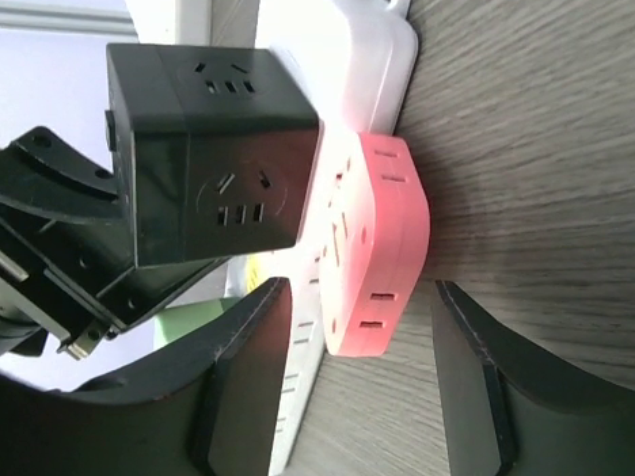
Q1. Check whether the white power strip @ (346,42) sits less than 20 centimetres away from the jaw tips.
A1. yes

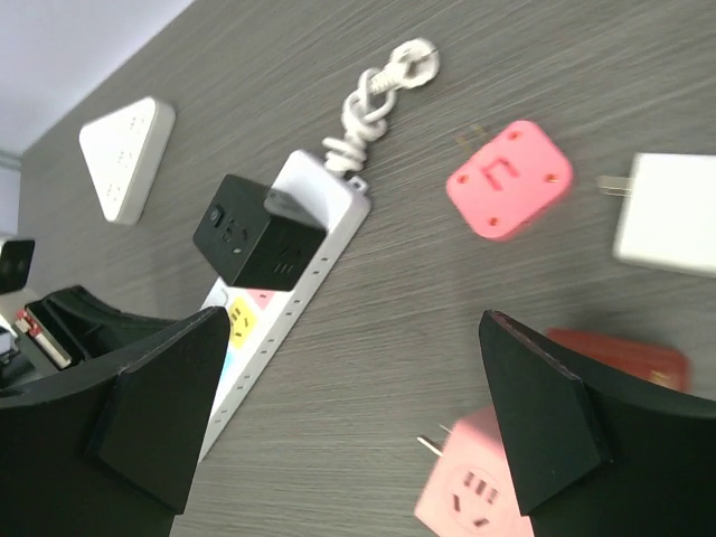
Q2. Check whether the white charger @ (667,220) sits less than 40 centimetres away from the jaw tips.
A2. yes

